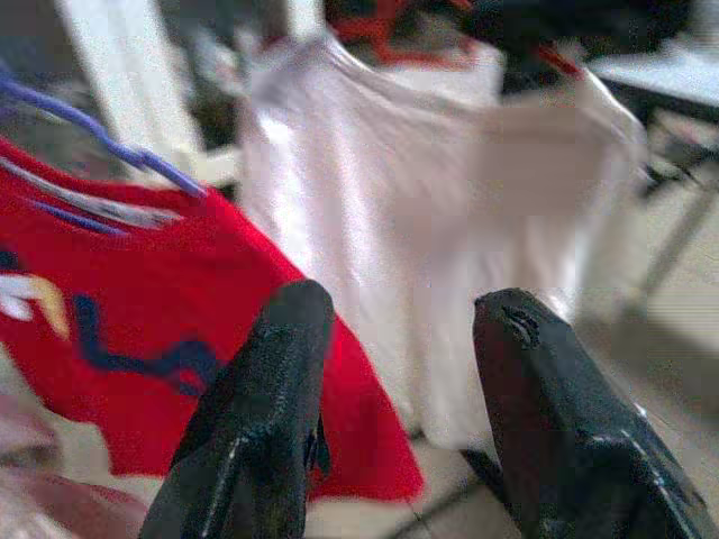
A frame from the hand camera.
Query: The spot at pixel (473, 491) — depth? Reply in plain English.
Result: The spot at pixel (473, 491) is at a depth of 901mm.
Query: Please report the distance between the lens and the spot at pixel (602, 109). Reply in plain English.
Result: Looking through the camera, the spot at pixel (602, 109) is about 289mm away.
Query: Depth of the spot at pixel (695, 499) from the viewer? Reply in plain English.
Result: The estimated depth of the spot at pixel (695, 499) from the camera is 57mm.
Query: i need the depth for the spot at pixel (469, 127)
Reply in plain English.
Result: The camera sees the spot at pixel (469, 127) at a depth of 342mm.
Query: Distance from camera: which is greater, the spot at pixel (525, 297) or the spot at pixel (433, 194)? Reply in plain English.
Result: Of the spot at pixel (525, 297) and the spot at pixel (433, 194), the one with the larger depth is the spot at pixel (433, 194).
